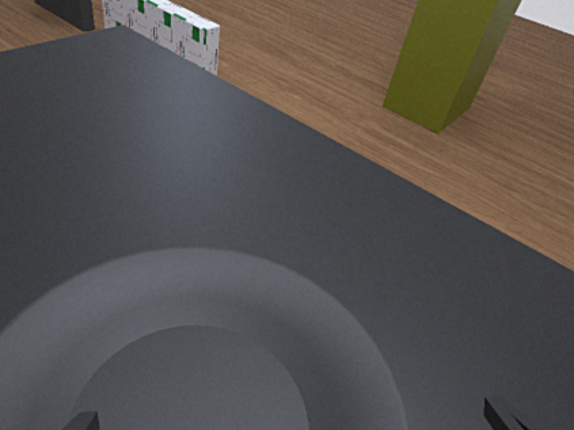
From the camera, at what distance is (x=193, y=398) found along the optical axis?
0.735 feet

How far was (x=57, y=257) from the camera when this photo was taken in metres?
0.28

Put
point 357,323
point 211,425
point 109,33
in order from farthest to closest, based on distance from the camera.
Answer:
point 109,33 > point 357,323 > point 211,425

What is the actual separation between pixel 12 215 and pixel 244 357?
185 millimetres

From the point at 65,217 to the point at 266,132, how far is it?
195mm

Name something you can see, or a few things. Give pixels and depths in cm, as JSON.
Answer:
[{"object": "plate", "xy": [183, 383], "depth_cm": 22.9}]

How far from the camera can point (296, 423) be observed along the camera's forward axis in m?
0.22

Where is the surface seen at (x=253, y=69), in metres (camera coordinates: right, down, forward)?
(-0.177, -0.752, 2.394)

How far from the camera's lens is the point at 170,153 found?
378 millimetres

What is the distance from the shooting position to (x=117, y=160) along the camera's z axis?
14.17 inches

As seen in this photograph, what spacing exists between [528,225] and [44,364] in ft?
6.13

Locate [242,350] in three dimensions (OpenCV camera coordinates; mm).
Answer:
(-25, 75, 248)

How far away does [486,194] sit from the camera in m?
1.88

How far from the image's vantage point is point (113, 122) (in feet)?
1.31

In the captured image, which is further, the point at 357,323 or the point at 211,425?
the point at 357,323

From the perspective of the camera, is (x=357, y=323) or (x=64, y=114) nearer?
(x=357, y=323)

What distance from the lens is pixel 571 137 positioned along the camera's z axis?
2401 millimetres

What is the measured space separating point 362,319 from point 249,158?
17.6cm
